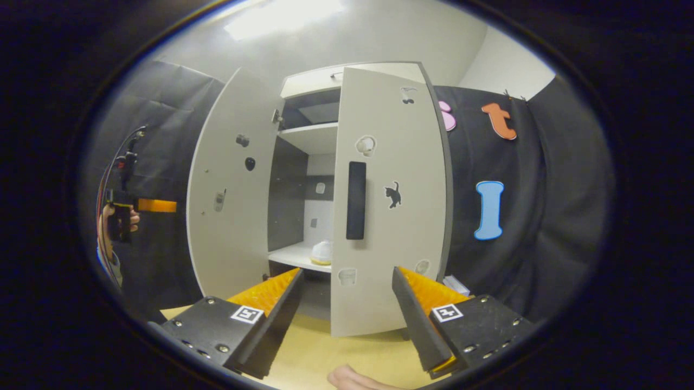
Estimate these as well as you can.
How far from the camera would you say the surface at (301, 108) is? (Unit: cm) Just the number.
60.6
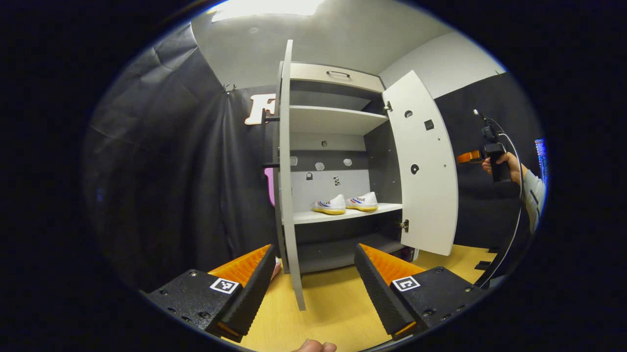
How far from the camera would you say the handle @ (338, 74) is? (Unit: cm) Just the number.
57.8
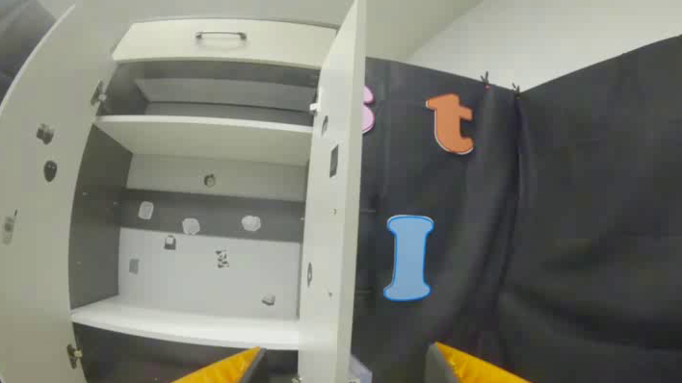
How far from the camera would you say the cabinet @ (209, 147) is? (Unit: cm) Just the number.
71.1
